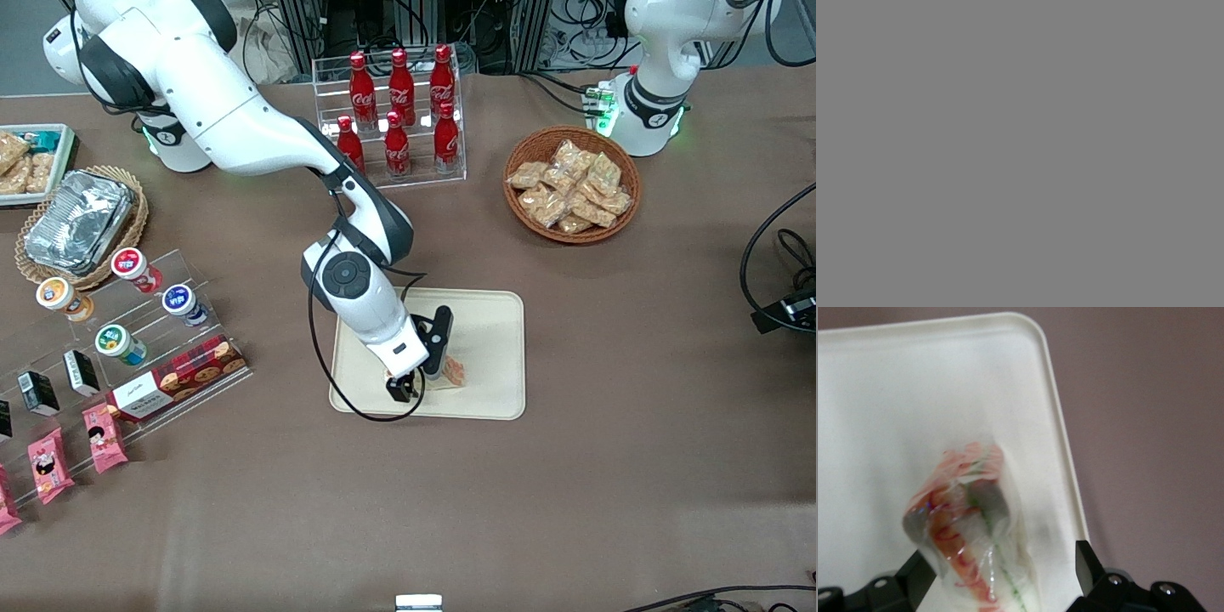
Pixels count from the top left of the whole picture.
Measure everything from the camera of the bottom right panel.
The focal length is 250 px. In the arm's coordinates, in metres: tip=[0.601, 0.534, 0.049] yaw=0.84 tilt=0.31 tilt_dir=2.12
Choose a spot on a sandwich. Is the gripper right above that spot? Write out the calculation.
Sandwich: pixel (970, 523)
Going straight down, the gripper lands at: (1008, 543)
Gap right in the image ≈ -0.020 m
Gap up in the image ≈ 0.016 m
Image right, in the arm's axes = (cos(yaw), sin(yaw)) = (cos(0.84), sin(0.84)) = (0.667, 0.745)
Image up, in the arm's axes = (-sin(yaw), cos(yaw)) = (-0.745, 0.667)
Move = gap right × image right + gap up × image up = -0.020 × (0.667, 0.745) + 0.016 × (-0.745, 0.667) = (-0.025, -0.004) m
New position = tip + move = (0.601, 0.534) + (-0.025, -0.004) = (0.576, 0.530) m
Length of the move = √((-0.025)² + (-0.004)²) = 0.025 m
Lined up (within 0.02 m)? 0.025 ≥ 0.02, so no
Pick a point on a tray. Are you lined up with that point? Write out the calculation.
Tray: pixel (894, 389)
Going straight down, the gripper lands at: (1008, 543)
Gap right in the image ≈ -0.099 m
Gap up in the image ≈ 0.125 m
Image right, in the arm's axes = (cos(yaw), sin(yaw)) = (cos(0.84), sin(0.84)) = (0.667, 0.745)
Image up, in the arm's axes = (-sin(yaw), cos(yaw)) = (-0.745, 0.667)
Move = gap right × image right + gap up × image up = -0.099 × (0.667, 0.745) + 0.125 × (-0.745, 0.667) = (-0.159, 0.010) m
New position = tip + move = (0.601, 0.534) + (-0.159, 0.010) = (0.442, 0.544) m
Length of the move = √((-0.159)² + 0.010²) = 0.159 m
Lined up (within 0.02 m)? 0.159 ≥ 0.02, so no
